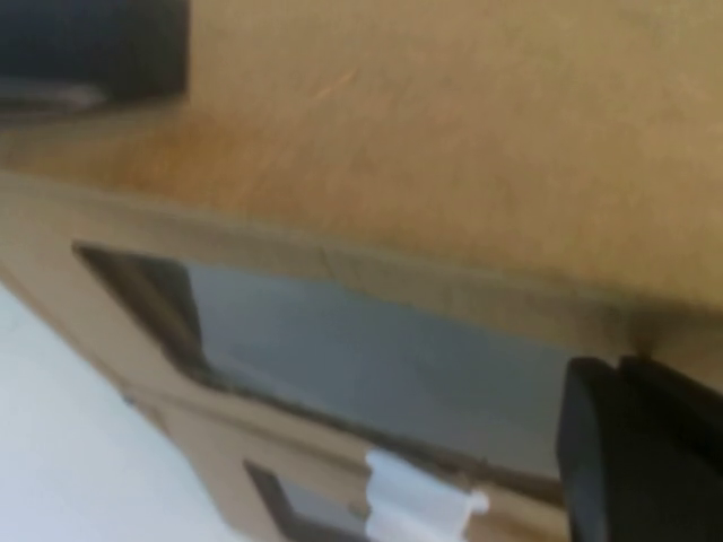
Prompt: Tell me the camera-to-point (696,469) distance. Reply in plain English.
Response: Looks like 7.8 cm.

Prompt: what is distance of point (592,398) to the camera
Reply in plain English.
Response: I'd say 9.9 cm.

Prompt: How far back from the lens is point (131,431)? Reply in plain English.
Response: Somewhere near 48.3 cm.

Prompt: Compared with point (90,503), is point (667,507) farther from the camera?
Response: no

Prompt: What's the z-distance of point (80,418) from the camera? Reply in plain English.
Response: The depth is 50.4 cm.

